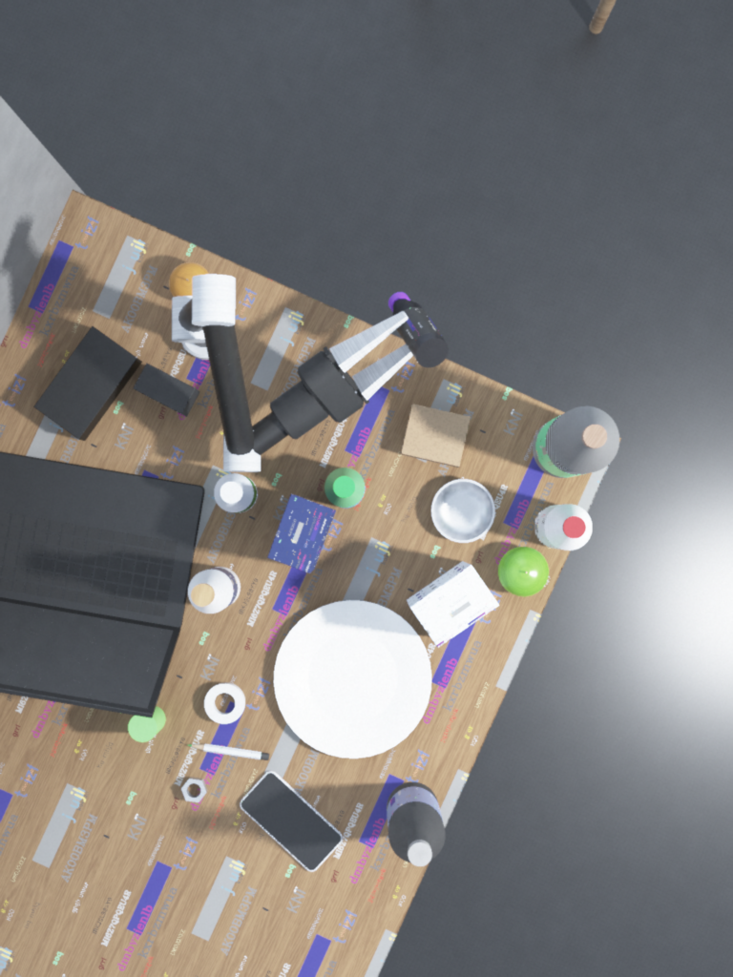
Query: The bottle at <576, 443> is how far from the camera (m)? Leave out the unit.
Result: 1.89
Query: Range to the box at <302, 533> (m)? Leave out the unit.
Result: 2.00
Query: How much distance separates the camera from the laptop at <92, 581> (m)? Leave out the unit.
Result: 2.15
Query: What is the direct line distance between the box at <302, 533> and the laptop at <92, 581> (m)? Leave out the unit.
Result: 0.36
Query: Is the point at <577, 554> nearer to the point the photo was taken from than the point at <179, 390>?
Result: No.
Query: what is distance of the point at <72, 24> to the camera
Give it in m. Leave out the unit.
Result: 3.09
Query: Length of the straight line joining the point at <497, 322> and the bottle at <576, 443> (m)? Leave out the unit.
Result: 1.21
